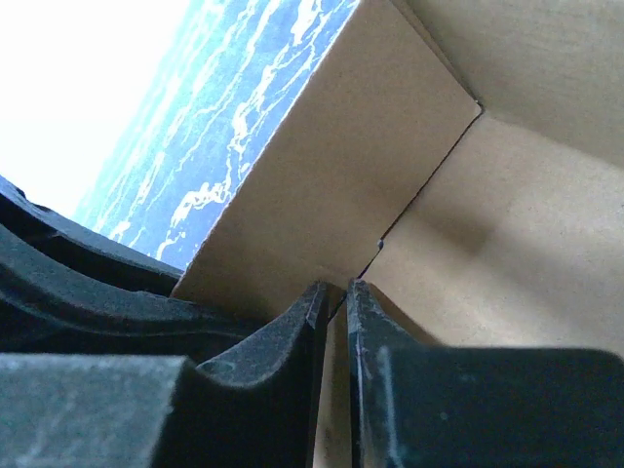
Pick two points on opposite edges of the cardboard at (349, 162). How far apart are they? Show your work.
True size: about 10.0 cm
Opposite edges: (250, 316), (426, 46)
Size in the image = sqrt((426 - 250)^2 + (316 - 46)^2) = 322 px
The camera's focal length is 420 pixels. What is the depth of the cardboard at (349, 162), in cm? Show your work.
Distance = focal length * true size / size in the image = 420 * 10.0 / 322 = 13.0 cm
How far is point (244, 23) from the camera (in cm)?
31.8
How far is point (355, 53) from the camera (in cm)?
11.4
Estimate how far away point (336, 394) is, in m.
0.147
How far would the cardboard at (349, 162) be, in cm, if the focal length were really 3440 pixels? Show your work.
Distance = focal length * true size / size in the image = 3440 * 10.0 / 322 = 106.8 cm
